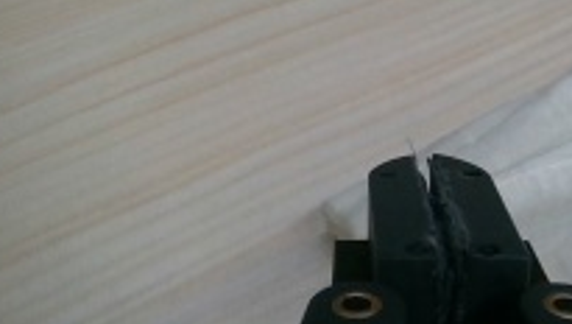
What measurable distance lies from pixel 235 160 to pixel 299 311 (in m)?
0.050

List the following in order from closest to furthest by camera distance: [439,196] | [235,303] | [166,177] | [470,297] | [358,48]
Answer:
[470,297] → [439,196] → [235,303] → [166,177] → [358,48]

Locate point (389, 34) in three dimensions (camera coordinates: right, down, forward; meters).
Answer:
(0.035, -0.043, 0.201)

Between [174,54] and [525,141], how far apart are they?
0.115 m

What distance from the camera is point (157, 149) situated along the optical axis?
0.184 m

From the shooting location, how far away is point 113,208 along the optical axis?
17.4 centimetres

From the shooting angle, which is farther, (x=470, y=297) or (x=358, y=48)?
(x=358, y=48)

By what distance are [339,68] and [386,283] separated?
0.124 m

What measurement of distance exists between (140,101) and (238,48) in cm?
3.6

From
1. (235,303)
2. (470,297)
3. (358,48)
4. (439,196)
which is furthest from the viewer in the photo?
(358,48)

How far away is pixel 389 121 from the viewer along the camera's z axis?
0.181m

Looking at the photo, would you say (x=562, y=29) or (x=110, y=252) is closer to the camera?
(x=110, y=252)

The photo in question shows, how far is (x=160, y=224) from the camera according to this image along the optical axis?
0.556ft

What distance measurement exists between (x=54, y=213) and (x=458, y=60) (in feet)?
0.423

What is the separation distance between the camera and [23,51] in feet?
0.691

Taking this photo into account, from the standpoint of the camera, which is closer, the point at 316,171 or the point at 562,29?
the point at 316,171

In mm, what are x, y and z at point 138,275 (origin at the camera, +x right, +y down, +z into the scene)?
(-37, 29, 162)

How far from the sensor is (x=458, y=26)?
20.1 cm

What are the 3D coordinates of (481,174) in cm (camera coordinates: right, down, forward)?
(3.5, 0.2, 10.6)

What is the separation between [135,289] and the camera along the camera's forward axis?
160 mm

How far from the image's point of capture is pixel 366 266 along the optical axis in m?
0.092

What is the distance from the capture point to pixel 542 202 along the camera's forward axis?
6.24 inches

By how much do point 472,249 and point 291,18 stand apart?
0.146 m
